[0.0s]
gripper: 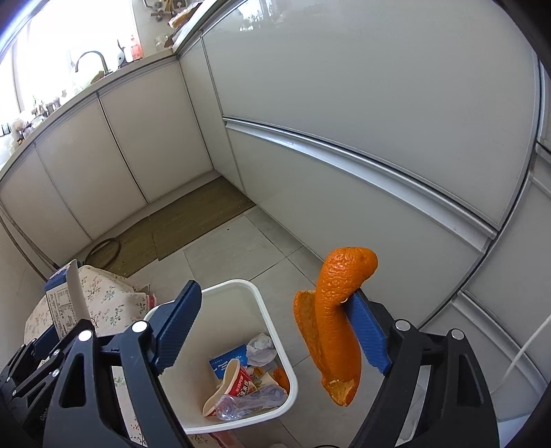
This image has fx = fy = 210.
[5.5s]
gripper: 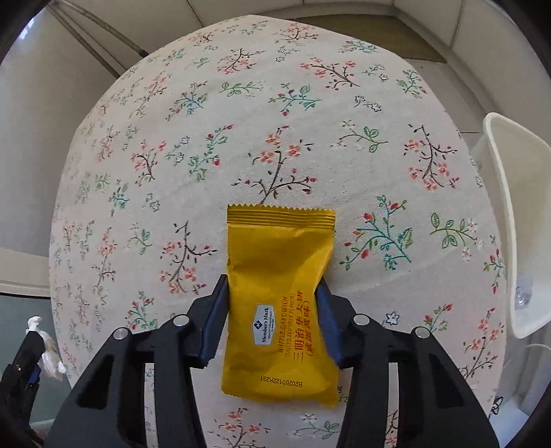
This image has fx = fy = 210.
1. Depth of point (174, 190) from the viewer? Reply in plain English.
I'd say 6.5 inches.
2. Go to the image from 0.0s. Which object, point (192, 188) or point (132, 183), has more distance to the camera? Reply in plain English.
My answer is point (192, 188).
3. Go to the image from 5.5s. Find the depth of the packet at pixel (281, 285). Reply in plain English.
Looks like 4.1 inches.
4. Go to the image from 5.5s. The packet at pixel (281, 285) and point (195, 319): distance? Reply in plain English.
Roughly 1.8 inches.
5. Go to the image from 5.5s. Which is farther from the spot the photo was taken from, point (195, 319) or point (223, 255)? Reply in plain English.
Point (223, 255) lies farther out.
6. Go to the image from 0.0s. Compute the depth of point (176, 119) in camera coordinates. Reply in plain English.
Point (176, 119) sits about 33.2 inches away.
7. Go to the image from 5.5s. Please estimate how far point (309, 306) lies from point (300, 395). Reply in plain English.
2.1 inches or so.
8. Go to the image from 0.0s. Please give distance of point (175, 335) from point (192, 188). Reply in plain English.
44.6 inches
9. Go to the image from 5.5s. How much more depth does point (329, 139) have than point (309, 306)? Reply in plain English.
Point (329, 139) sits 1.5 inches further back.
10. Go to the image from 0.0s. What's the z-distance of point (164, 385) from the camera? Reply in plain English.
About 9.8 inches.
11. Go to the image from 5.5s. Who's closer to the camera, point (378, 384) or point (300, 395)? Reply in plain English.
Should be point (378, 384).
